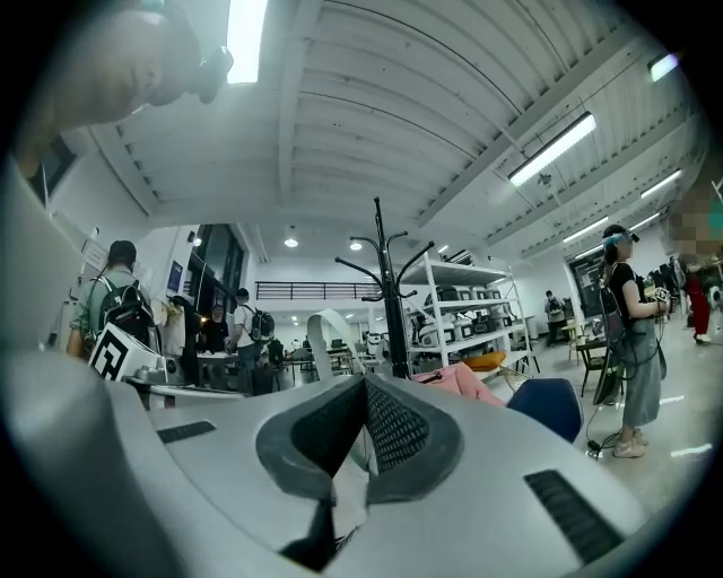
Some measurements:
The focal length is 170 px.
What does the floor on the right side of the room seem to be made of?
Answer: It seems to be made of smooth, polished concrete or a similar hard, shiny material.
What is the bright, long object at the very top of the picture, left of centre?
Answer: It is a ceiling light.
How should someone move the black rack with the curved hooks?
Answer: Grip it by its central pole and keep it upright so that it doesn't tip over.
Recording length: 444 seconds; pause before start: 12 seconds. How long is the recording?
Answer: The recording is 444 seconds long.
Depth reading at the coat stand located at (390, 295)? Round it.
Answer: 0.6 metres
